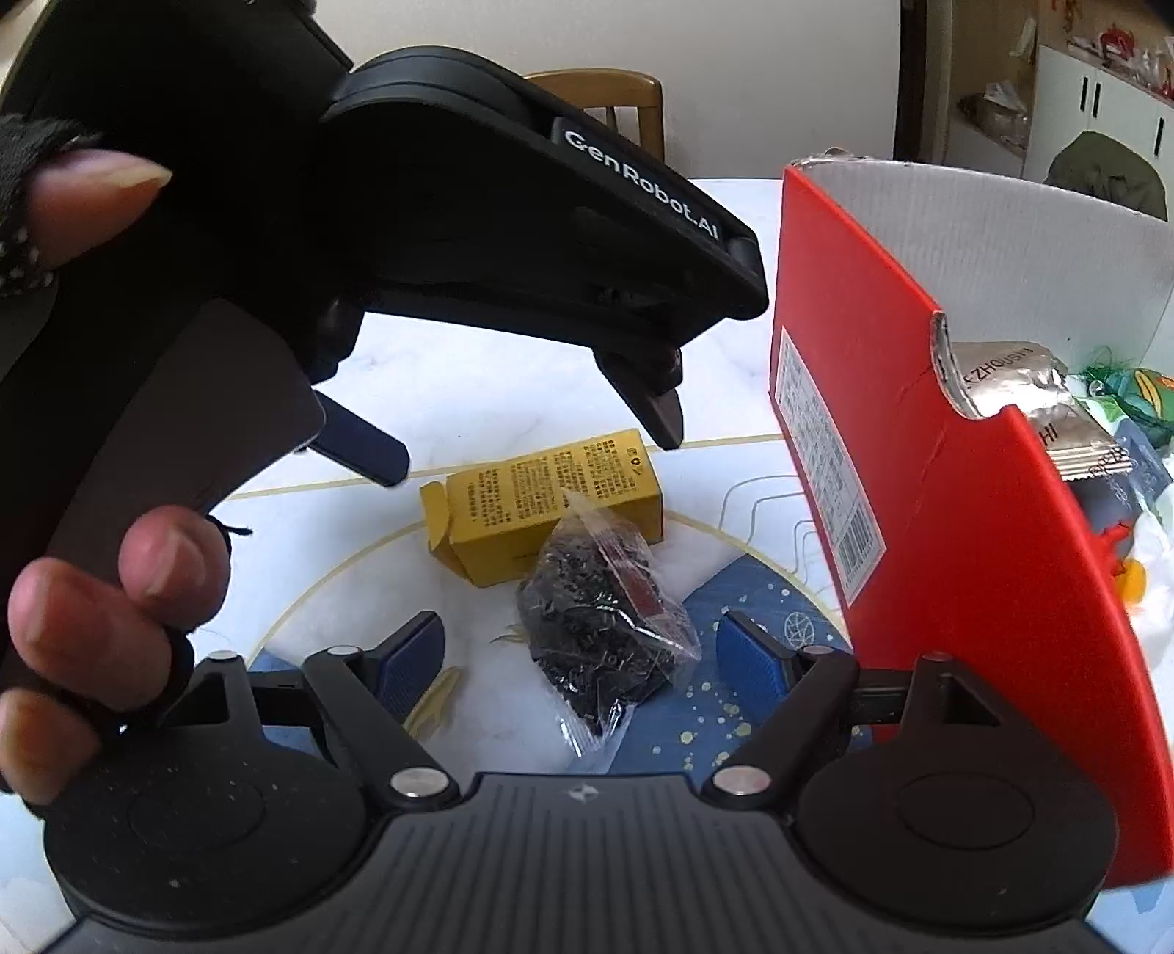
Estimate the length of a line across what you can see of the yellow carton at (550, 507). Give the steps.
Physical span ≈ 7.6 cm
Edges: (428, 539), (657, 481)
Span in pixels = √((657 − 428)² + (539 − 481)²) = 236 px
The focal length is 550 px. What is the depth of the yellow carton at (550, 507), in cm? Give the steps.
Distance = focal length × physical span ÷ span in pixels = 550 × 7.6 ÷ 236 = 17.7 cm
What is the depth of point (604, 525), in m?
0.16
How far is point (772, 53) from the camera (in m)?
0.75
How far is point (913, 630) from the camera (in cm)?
11.5
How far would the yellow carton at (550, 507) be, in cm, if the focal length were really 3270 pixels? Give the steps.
Distance = focal length × physical span ÷ span in pixels = 3270 × 7.6 ÷ 236 = 105.3 cm
